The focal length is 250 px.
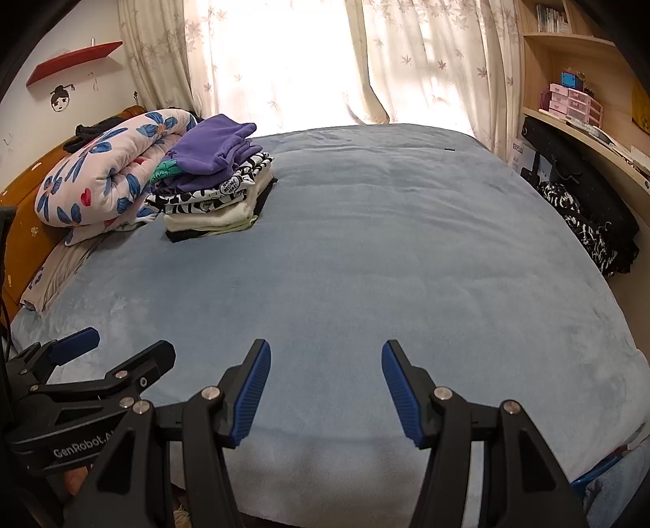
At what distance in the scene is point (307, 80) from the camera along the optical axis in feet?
3.23

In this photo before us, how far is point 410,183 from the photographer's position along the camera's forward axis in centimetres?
63.4

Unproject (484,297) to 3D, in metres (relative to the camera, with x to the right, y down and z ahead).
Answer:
(0.258, 0.029, 0.343)

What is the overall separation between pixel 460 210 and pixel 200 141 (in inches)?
26.47

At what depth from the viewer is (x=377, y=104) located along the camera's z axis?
1036mm

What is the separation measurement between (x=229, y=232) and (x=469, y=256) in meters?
0.53

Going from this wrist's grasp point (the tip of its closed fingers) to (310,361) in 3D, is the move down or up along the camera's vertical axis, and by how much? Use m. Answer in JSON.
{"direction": "down", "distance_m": 0.067}

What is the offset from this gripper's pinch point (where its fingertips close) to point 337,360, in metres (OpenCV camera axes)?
(0.014, 0.065, 0.170)

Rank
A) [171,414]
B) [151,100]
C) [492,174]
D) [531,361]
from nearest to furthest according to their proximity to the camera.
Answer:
[171,414], [531,361], [492,174], [151,100]

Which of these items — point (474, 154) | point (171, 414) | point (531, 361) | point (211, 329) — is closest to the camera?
point (171, 414)

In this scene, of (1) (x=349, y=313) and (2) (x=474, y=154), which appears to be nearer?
(1) (x=349, y=313)

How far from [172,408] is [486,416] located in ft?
0.38

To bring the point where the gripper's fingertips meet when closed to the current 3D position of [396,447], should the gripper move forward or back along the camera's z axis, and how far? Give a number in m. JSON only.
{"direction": "forward", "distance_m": 0.087}

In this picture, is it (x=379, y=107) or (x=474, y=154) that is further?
(x=379, y=107)

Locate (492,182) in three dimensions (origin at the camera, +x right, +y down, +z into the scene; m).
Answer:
(0.526, -0.307, 0.607)

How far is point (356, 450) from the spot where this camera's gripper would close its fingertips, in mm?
177

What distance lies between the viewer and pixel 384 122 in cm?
111.5

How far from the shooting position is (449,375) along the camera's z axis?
0.26 meters

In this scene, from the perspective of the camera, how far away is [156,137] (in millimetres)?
671

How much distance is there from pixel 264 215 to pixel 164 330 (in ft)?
1.20

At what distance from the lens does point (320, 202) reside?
60.2 cm

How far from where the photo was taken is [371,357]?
0.974ft

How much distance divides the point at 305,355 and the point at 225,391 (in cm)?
23.6

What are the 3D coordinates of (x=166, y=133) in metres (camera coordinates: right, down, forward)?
(-0.655, -0.602, 0.736)

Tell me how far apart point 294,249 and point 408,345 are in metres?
0.28

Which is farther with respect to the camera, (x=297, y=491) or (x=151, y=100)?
(x=151, y=100)

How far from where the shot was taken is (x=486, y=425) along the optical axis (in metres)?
0.06
